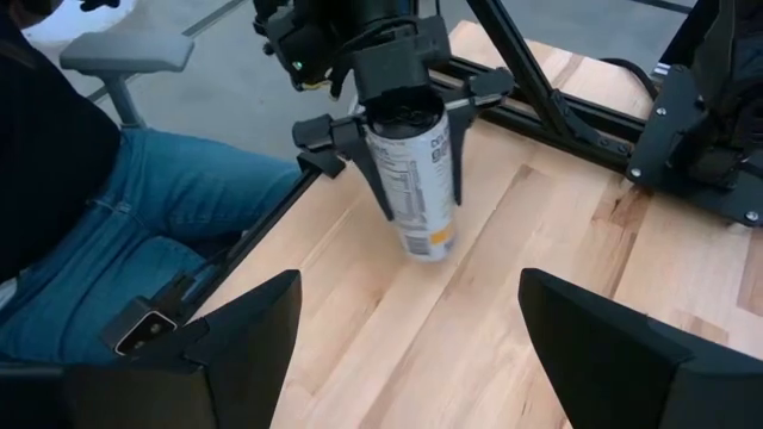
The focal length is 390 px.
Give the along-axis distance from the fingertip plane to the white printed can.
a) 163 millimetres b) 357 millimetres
a
